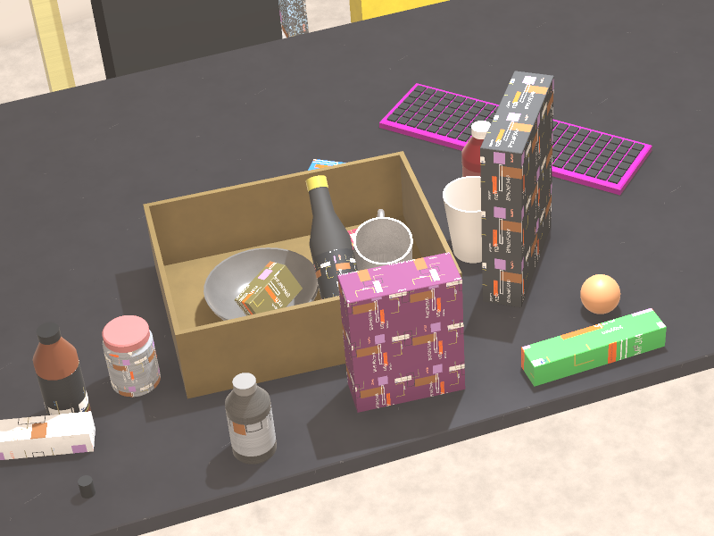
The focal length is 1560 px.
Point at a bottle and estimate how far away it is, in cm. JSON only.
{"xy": [59, 372], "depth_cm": 206.2}
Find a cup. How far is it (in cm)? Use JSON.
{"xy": [465, 217], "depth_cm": 227.2}
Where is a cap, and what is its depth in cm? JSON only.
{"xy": [87, 487], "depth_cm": 201.7}
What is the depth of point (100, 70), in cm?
454.3
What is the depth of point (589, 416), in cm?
335.6
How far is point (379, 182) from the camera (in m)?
2.383
